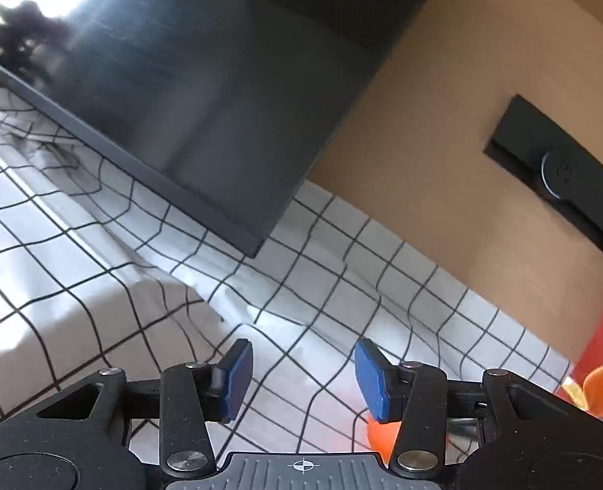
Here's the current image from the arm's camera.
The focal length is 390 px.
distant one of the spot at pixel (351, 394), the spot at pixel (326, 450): The spot at pixel (351, 394)
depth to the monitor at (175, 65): 0.311 meters
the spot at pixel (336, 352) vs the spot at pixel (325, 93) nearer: The spot at pixel (325, 93)
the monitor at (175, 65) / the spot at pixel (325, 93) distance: 0.138 meters
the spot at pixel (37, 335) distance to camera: 0.160 meters
